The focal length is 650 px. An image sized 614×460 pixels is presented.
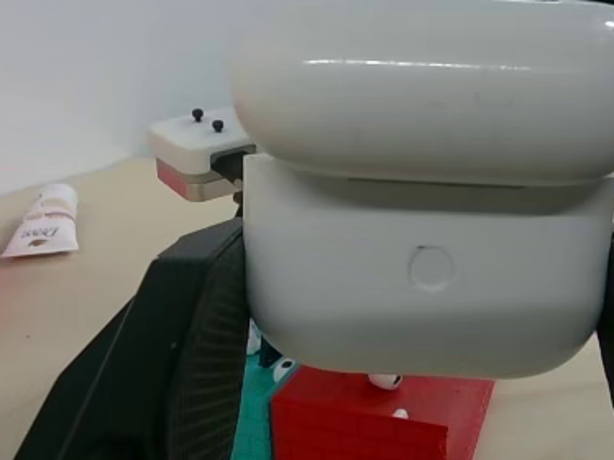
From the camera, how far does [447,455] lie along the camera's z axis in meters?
0.24

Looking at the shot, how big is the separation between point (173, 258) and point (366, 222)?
0.081ft

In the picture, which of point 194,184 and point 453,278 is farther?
point 194,184

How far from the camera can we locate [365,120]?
0.07m

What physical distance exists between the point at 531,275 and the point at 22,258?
0.56 m

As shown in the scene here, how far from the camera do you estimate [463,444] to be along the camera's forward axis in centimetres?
25.9

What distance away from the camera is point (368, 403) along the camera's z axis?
0.25m

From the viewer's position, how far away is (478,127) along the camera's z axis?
0.07 metres

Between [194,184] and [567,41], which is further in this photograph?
[194,184]

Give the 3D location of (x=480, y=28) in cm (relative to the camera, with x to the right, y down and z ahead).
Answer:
(2.0, -2.3, 7.3)

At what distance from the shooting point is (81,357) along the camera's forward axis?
0.228 ft

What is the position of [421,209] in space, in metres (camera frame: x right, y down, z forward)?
(0.014, -0.003, 0.081)

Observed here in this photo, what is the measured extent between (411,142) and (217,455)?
4.3 centimetres

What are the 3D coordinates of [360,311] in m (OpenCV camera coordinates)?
(0.007, 0.011, 0.085)

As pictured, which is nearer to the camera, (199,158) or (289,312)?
(289,312)

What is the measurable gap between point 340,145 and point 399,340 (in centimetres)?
2.8

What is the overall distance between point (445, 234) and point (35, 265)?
53.4 cm

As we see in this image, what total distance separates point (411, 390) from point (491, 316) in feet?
0.60

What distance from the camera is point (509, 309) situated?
81 millimetres

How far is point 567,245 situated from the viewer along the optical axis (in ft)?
0.26

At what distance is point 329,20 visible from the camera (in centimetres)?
7.5
